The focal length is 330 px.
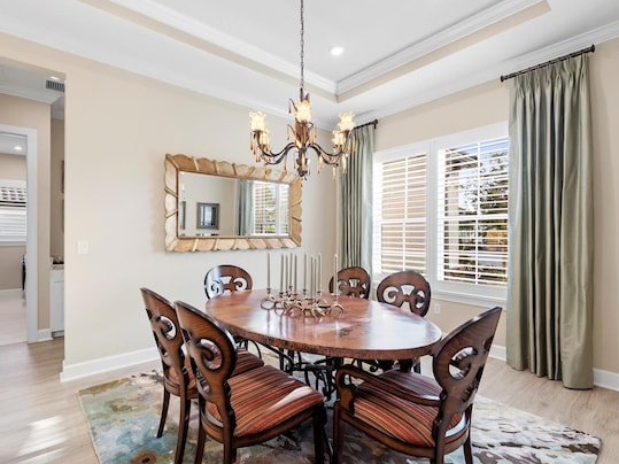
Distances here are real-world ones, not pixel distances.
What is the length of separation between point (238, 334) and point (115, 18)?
270 cm

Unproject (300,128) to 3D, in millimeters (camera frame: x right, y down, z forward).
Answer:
(-63, -760, 2403)

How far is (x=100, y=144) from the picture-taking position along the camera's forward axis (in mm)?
3200

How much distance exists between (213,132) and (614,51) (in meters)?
3.93

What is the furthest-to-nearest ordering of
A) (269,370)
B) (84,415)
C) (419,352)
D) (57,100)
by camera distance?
(57,100) > (84,415) > (269,370) > (419,352)

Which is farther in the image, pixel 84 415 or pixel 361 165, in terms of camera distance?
pixel 361 165

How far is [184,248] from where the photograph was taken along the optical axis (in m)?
3.66

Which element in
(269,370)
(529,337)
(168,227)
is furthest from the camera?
(168,227)

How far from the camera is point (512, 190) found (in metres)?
3.15

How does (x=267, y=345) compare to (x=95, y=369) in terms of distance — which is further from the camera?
(x=95, y=369)

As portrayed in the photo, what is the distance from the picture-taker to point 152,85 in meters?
3.49

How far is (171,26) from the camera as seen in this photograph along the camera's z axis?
2926 millimetres

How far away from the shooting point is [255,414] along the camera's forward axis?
1.52 m

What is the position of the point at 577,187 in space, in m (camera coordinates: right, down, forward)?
(2.33, -0.38, 2.76)

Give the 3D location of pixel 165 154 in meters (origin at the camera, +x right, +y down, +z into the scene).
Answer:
(-1.53, -0.83, 3.57)

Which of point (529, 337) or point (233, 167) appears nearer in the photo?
point (529, 337)

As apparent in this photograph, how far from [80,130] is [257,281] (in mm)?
2438

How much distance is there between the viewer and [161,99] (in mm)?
3553

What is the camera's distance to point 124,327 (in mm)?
3360

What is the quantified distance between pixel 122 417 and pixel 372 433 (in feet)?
6.05

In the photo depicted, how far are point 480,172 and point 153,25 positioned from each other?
3.47 meters

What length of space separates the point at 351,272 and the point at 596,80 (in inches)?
107

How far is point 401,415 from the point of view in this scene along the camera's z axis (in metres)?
1.48
